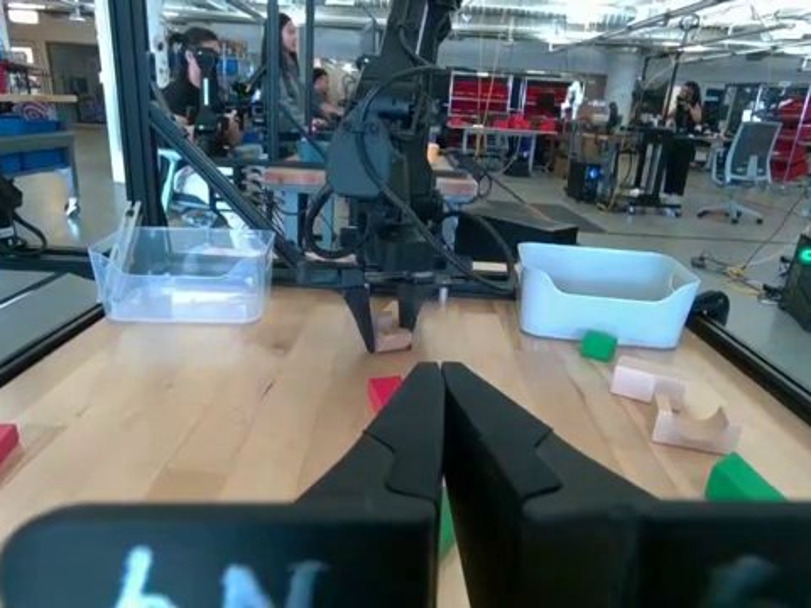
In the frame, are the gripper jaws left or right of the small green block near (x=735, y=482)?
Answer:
left
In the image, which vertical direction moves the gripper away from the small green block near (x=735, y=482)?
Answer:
up
